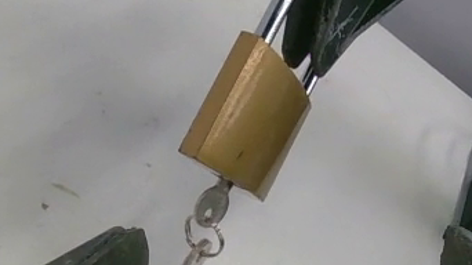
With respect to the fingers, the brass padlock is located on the left.
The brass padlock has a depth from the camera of 20 centimeters.
